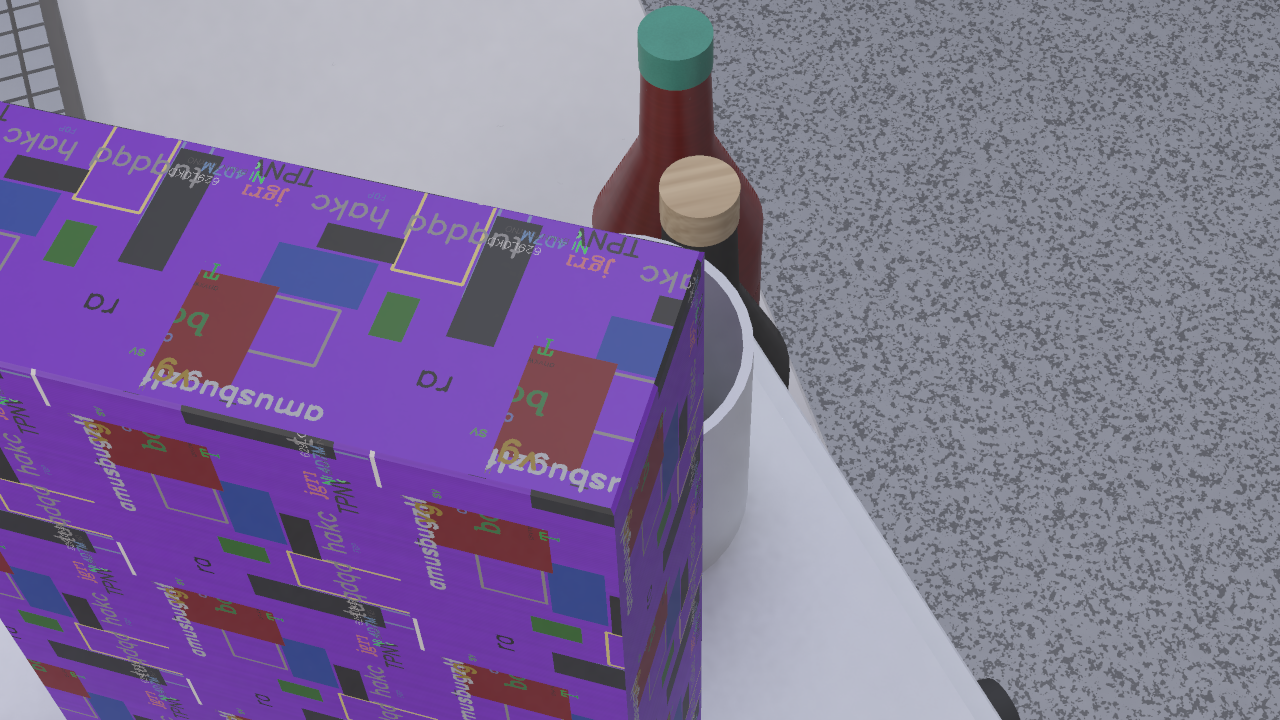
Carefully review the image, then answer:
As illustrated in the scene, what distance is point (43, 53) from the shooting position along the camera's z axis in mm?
1137

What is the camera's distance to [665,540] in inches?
15.36

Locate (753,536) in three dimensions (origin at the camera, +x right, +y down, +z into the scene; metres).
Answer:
(0.035, 0.054, 0.575)

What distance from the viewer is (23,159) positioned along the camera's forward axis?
0.374 m

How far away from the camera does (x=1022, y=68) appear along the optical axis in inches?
80.77

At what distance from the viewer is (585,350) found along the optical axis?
0.344m

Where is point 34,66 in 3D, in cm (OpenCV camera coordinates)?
(-36.3, -17.6, 113.1)

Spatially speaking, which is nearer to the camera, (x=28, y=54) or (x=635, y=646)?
(x=635, y=646)

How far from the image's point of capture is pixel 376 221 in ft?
1.189

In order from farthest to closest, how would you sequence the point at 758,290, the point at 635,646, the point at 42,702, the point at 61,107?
the point at 61,107 → the point at 758,290 → the point at 42,702 → the point at 635,646

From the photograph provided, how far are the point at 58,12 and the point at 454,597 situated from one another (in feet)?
2.939

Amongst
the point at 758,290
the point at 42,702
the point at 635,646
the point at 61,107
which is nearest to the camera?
the point at 635,646

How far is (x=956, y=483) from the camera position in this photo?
5.756ft

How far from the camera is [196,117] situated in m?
1.127

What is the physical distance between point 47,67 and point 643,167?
503 mm

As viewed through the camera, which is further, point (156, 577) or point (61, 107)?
point (61, 107)

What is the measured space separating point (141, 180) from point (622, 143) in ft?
2.455

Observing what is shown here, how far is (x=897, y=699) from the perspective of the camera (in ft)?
1.782

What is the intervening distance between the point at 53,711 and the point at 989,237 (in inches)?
58.54

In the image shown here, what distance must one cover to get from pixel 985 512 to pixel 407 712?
136.2cm

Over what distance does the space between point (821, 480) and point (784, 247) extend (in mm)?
1344

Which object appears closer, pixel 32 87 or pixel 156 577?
pixel 156 577

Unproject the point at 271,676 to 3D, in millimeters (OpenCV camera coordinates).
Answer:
(-85, 73, 433)
